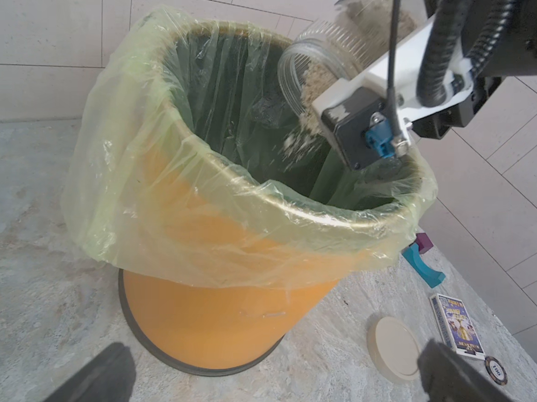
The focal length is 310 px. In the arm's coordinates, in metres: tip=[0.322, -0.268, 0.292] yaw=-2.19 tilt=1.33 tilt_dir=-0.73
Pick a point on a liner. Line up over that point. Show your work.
Liner: at (118, 155)
Where the gripper would land: below the picture
Offset right in the picture: about -0.083 m
Offset up in the picture: about 0.106 m
Picture right, in the arm's axes = (cos(yaw), sin(yaw)) = (cos(-2.19), sin(-2.19)) = (-0.580, -0.814)
Picture up, in the arm's axes = (-sin(yaw), cos(yaw)) = (0.814, -0.580)
Move = offset right * picture right + offset up * picture up = -0.083 * (-0.580, -0.814) + 0.106 * (0.814, -0.580) = (0.134, 0.006) m
Goal = tip + move = (0.322, -0.268) + (0.134, 0.006) = (0.456, -0.262) m
Length of the move = sqrt(0.134^2 + 0.006^2) = 0.134 m
Already lined up (within 0.02 m)? 0.134 >= 0.02, so no
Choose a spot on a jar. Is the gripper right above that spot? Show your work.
Jar: at (305, 64)
Where the gripper would land: below the picture
Offset right in the picture: about 0.016 m
Offset up in the picture: about 0.183 m
Picture right, in the arm's axes = (cos(yaw), sin(yaw)) = (cos(-2.19), sin(-2.19)) = (-0.580, -0.814)
Picture up, in the arm's axes = (-sin(yaw), cos(yaw)) = (0.814, -0.580)
Move = offset right * picture right + offset up * picture up = 0.016 * (-0.580, -0.814) + 0.183 * (0.814, -0.580) = (0.140, -0.119) m
Goal = tip + move = (0.322, -0.268) + (0.140, -0.119) = (0.462, -0.387) m
Length of the move = sqrt(0.140^2 + (-0.119)^2) = 0.184 m
Lined up (within 0.02 m)? 0.184 >= 0.02, so no
